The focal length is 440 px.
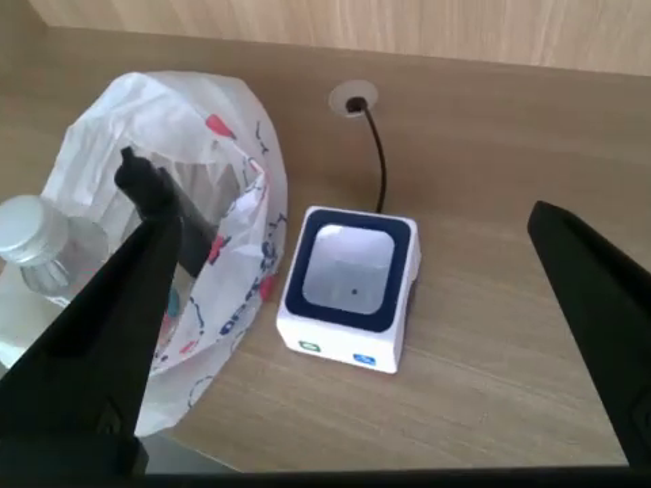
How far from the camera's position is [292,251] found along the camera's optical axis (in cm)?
41.6

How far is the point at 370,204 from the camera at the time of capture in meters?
0.429

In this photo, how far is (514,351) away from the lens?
0.338 m

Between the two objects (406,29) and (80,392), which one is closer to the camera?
(80,392)

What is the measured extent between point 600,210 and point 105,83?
0.624m

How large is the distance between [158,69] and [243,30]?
13.8 cm

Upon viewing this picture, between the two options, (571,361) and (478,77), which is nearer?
(571,361)

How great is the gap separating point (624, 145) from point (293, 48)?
1.252ft

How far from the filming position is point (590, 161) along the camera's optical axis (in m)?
0.407

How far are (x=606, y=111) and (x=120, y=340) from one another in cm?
48.7

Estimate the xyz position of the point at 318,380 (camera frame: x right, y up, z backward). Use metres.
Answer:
(-0.005, -0.109, -0.353)

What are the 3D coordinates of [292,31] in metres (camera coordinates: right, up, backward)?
(-0.040, 0.260, -0.537)

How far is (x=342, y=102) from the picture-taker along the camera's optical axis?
509 millimetres

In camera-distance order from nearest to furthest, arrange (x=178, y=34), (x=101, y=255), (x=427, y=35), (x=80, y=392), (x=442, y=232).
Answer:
(x=80, y=392)
(x=101, y=255)
(x=442, y=232)
(x=427, y=35)
(x=178, y=34)

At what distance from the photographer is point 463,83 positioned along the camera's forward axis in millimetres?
488

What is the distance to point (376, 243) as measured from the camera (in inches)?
13.41

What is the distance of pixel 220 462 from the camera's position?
338 mm

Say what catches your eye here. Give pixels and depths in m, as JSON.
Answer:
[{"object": "scanner", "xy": [347, 292], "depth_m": 0.327}, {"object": "bag", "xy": [179, 122], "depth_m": 0.435}]
